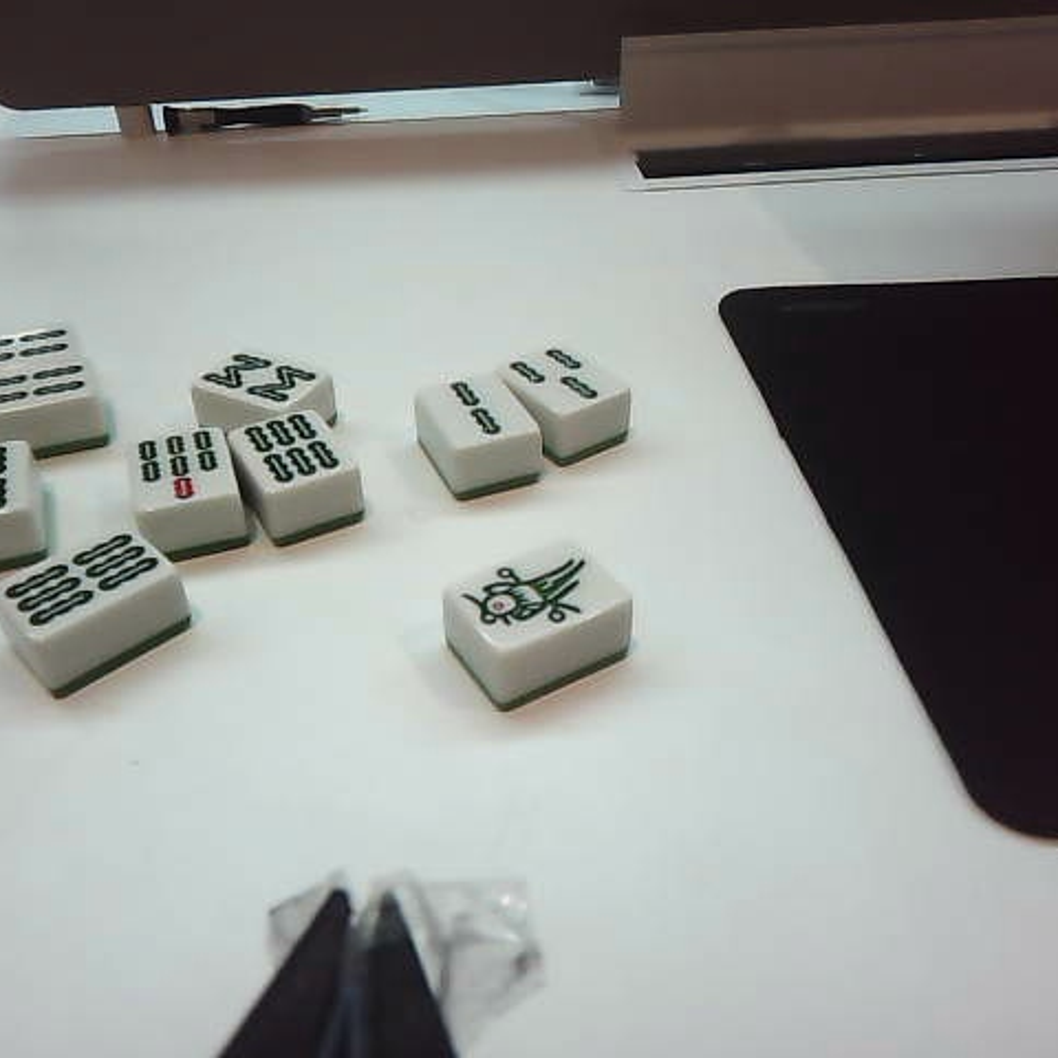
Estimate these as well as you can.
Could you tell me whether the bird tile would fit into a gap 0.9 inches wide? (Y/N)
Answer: N
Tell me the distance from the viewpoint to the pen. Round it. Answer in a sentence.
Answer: The estimated depth of the pen from the camera is 27 inches.
